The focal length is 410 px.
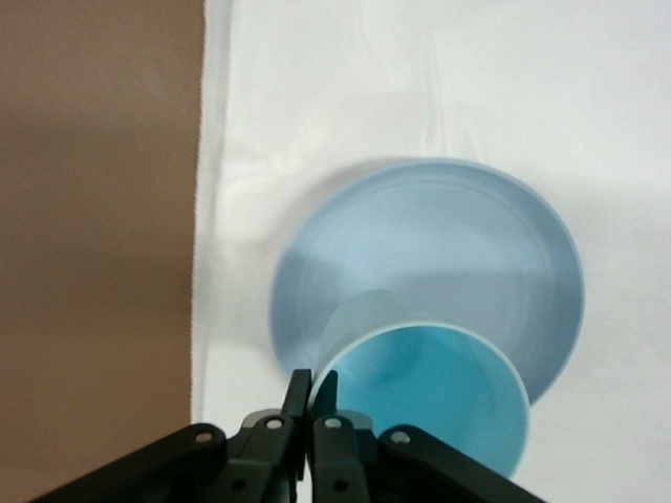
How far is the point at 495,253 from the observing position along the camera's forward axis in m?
0.262

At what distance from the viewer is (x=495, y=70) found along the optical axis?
23.7 centimetres

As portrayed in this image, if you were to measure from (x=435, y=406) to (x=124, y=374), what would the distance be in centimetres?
22.4

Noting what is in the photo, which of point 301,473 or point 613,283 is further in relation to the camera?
point 613,283

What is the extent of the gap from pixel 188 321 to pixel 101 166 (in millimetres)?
114

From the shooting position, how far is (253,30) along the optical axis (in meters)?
0.231

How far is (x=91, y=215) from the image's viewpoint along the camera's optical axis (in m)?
0.260

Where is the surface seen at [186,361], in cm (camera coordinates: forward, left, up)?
(28.9, 10.9, -7.5)

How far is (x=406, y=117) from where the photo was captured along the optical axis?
243mm

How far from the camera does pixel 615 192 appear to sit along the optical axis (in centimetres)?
25.7

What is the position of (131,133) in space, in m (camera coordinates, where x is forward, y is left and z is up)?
(0.247, 0.127, 0.075)

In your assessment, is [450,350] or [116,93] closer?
[450,350]

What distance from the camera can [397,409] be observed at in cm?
20.9

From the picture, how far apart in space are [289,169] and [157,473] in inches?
7.42

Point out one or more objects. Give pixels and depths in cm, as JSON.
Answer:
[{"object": "blue plate", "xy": [452, 246], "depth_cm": 26.1}]

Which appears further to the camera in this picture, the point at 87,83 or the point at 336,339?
the point at 87,83

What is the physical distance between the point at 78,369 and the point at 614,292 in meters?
0.382

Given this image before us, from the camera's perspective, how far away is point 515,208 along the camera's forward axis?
253 millimetres
